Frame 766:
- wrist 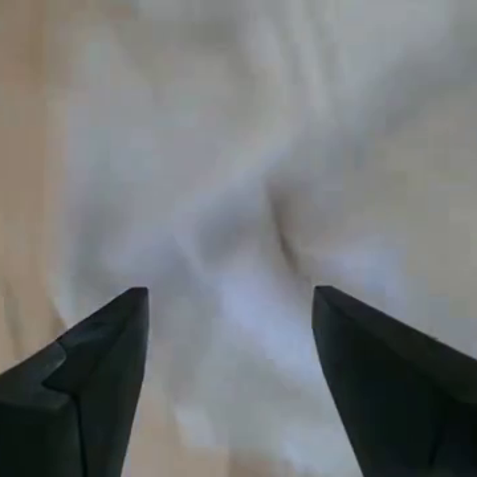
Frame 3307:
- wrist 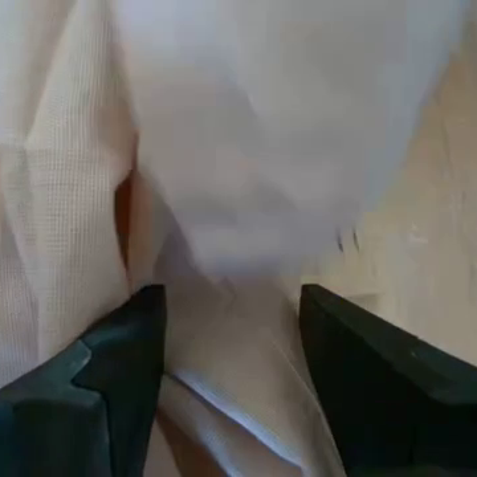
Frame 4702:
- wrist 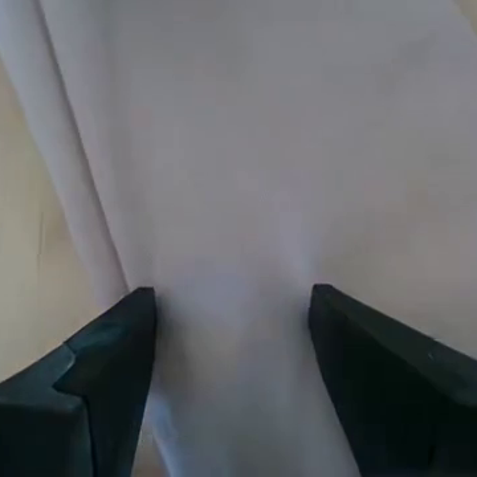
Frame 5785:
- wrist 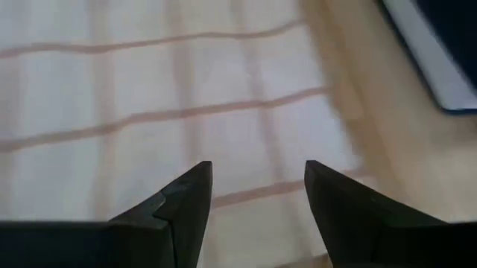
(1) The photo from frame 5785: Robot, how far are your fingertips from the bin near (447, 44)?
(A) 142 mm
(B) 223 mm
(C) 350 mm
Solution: B
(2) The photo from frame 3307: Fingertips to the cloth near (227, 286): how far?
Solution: 10 mm.
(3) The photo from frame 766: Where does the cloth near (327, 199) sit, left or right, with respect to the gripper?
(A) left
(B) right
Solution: B
